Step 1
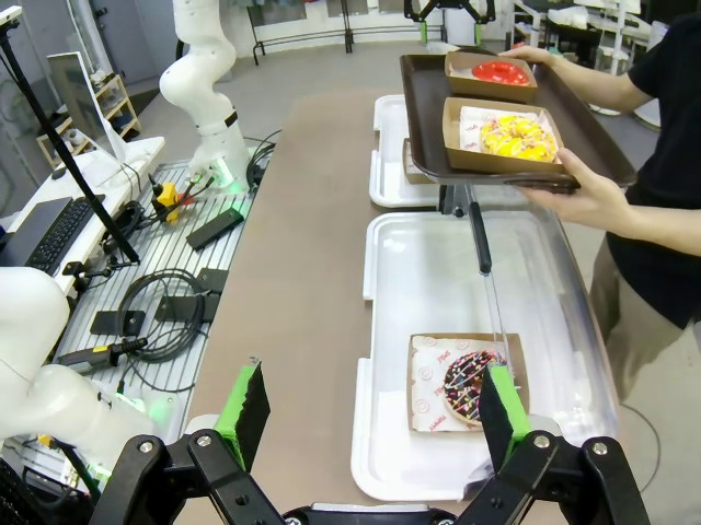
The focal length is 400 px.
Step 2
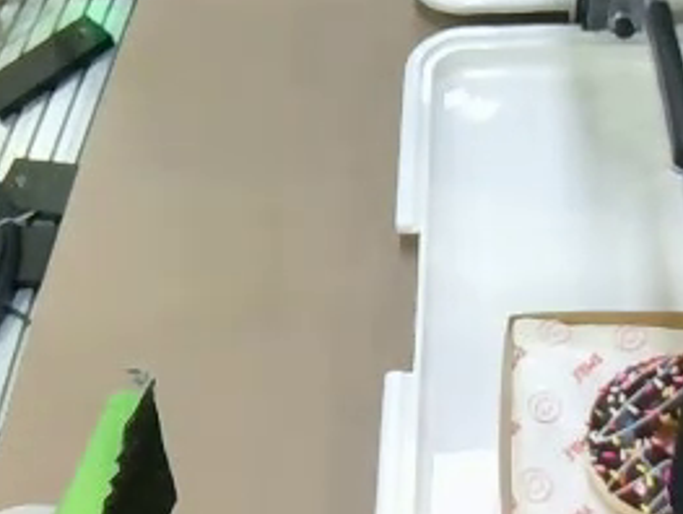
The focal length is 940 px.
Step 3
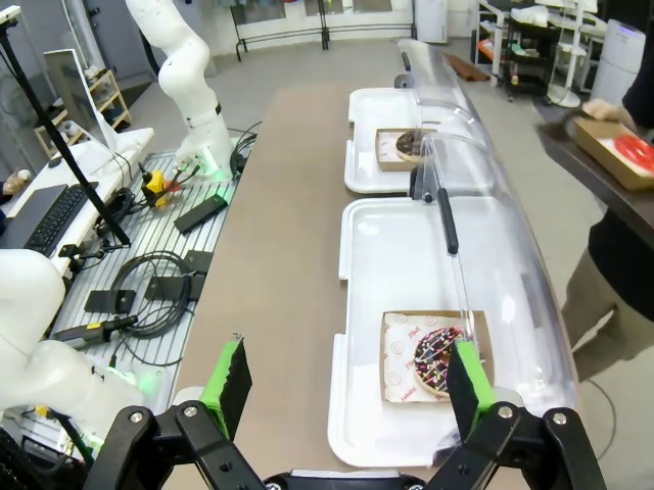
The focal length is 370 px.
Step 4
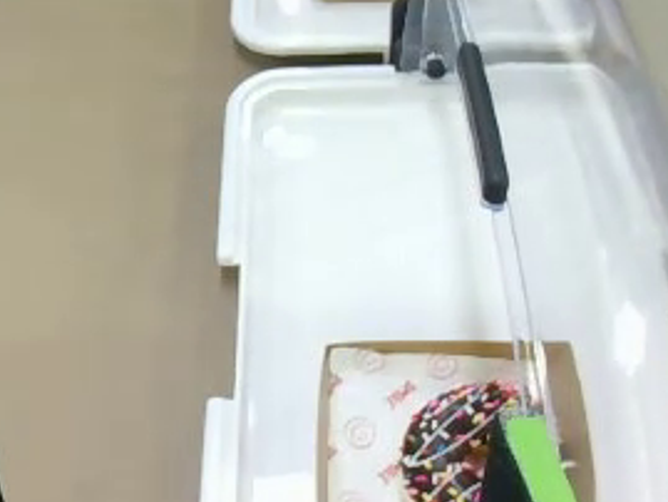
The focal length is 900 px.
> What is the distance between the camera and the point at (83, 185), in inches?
It's about 25.2 inches away.
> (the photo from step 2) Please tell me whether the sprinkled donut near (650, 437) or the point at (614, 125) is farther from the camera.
It would be the point at (614, 125).
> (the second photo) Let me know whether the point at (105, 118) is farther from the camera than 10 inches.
yes
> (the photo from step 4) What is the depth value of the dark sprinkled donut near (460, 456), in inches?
Roughly 18.7 inches.
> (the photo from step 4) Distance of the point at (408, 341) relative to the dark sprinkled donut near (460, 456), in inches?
3.0 inches or so.
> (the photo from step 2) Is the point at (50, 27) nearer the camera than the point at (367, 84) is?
no
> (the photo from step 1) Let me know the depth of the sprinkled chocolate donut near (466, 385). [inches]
It's 17.7 inches away.
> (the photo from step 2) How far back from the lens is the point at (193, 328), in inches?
I'd estimate 22.9 inches.
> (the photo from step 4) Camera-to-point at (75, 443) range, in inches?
20.2 inches or so.
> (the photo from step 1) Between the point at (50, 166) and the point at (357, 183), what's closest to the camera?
Pretty sure it's the point at (357, 183).
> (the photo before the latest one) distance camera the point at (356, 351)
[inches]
It's 19.8 inches away.
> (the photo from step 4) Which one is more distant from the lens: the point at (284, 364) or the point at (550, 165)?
The farther one is the point at (550, 165).
